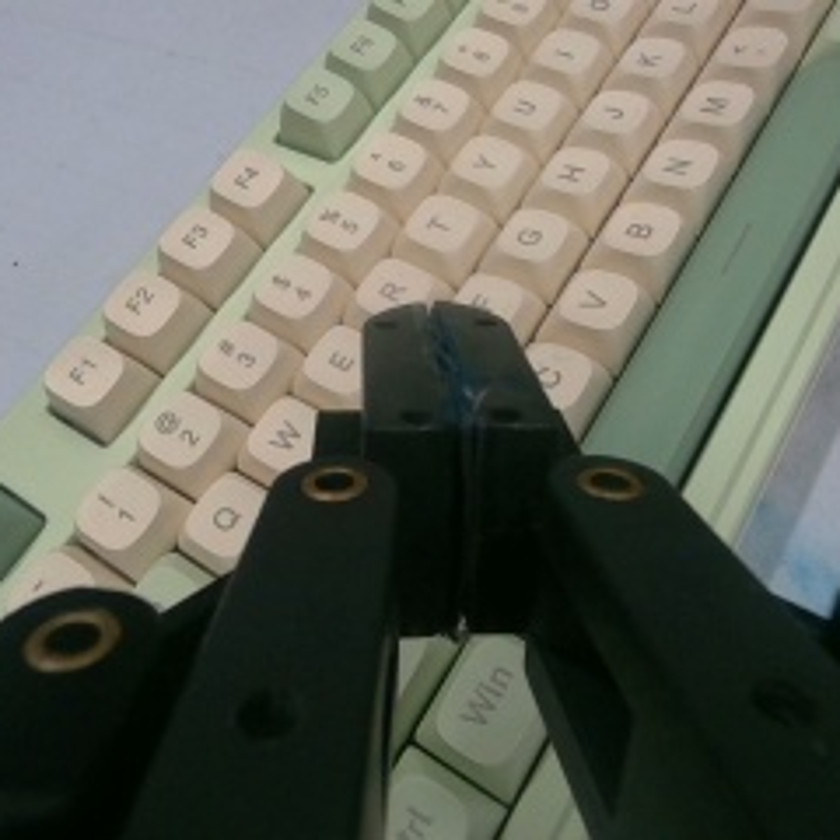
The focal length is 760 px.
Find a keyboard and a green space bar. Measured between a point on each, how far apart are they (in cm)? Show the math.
Keyboard: at (603, 166), depth ≈ 15.9 cm
Green space bar: at (663, 404), depth ≈ 13.4 cm
Gap across the image ≈ 5.1 cm
Depth gap = 15.9 - 13.4 = 2.5 cm
Distance = √(gap across the image² + depth gap²) = √(5.1² + 2.5²) = 5.7 cm
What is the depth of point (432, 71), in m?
0.188
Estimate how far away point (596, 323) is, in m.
0.141
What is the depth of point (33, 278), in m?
0.233
